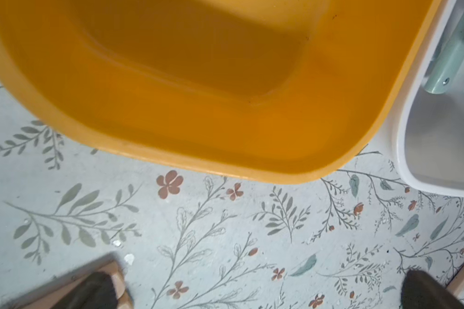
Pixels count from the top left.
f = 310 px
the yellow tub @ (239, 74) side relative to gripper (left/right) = left
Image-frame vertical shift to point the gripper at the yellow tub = up
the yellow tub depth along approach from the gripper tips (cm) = 10.7
